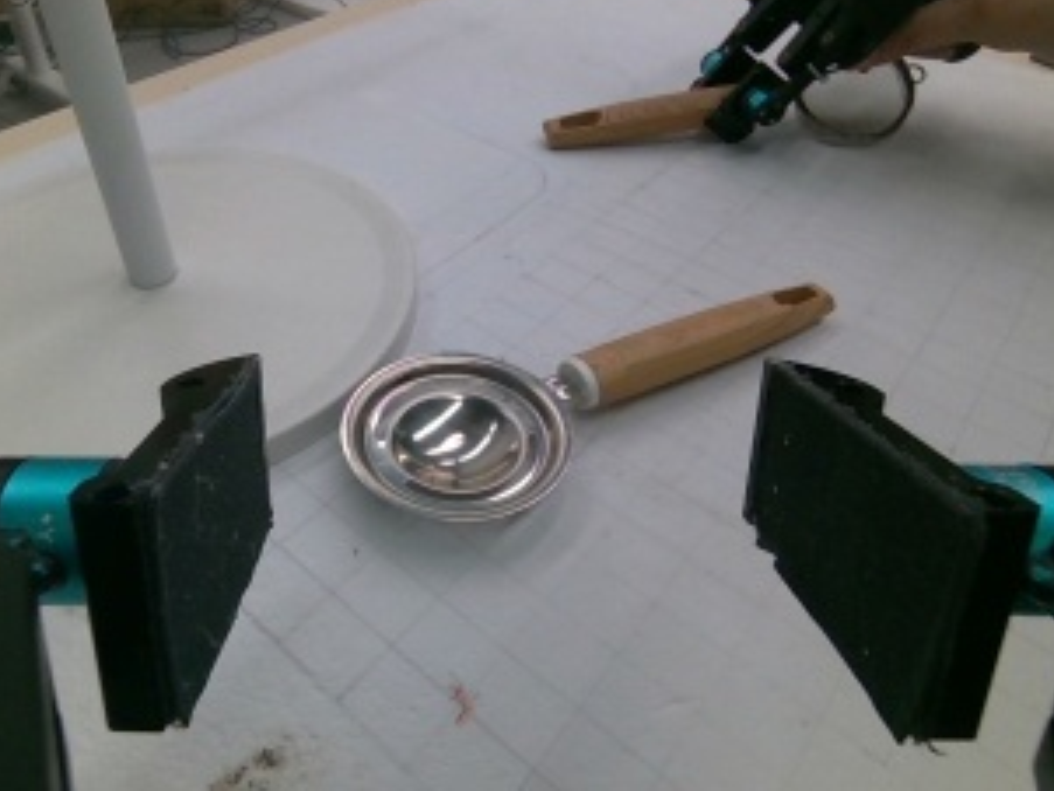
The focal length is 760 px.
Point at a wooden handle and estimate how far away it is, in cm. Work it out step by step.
Position in the image: (653, 358)
Opposite edges: (687, 315), (705, 368)
Span in pixels = √((705 - 687)² + (368 - 315)²) = 56 px
Actual span ≈ 2.0 cm
Distance = focal length · actual span / span in pixels = 760 · 2.0 / 56 = 27.1 cm
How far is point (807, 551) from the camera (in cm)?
9.4
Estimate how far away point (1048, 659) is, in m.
0.205
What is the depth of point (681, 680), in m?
0.199
